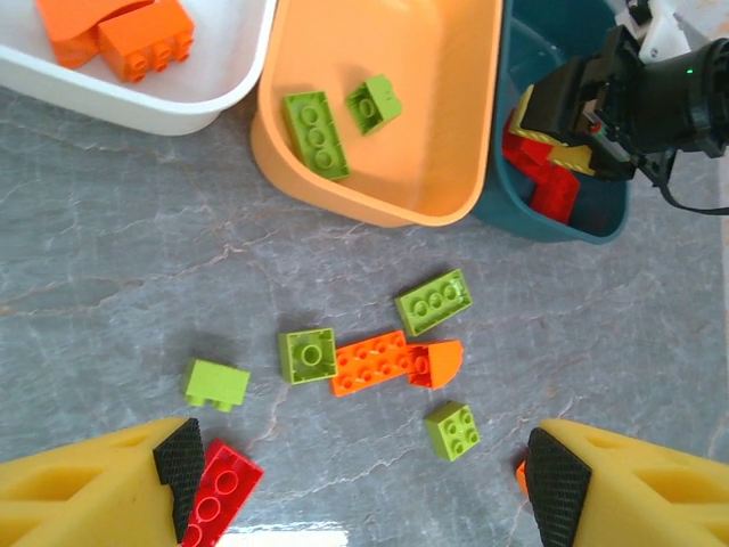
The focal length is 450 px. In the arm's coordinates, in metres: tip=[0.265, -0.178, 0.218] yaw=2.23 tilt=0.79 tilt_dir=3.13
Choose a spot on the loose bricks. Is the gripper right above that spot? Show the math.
Loose bricks: at (370, 362)
Spot straight below the gripper: (200, 379)
Offset right in the image ~ 0.120 m
Offset up in the image ~ 0.003 m
Image right, in the arm's axes = (cos(yaw), sin(yaw)) = (cos(2.23), sin(2.23)) = (-0.612, 0.790)
Image up, in the arm's axes = (-sin(yaw), cos(yaw)) = (-0.790, -0.612)
Move = offset right * image right + offset up * image up = 0.120 * (-0.612, 0.790) + 0.003 * (-0.790, -0.612) = (-0.076, 0.093) m
Target = tip + move = (0.265, -0.178) + (-0.076, 0.093) = (0.189, -0.085) m
Length of the move = sqrt((-0.076)**2 + 0.093**2) = 0.120 m
Lined up (within 0.02 m)? 0.120 >= 0.02, so no
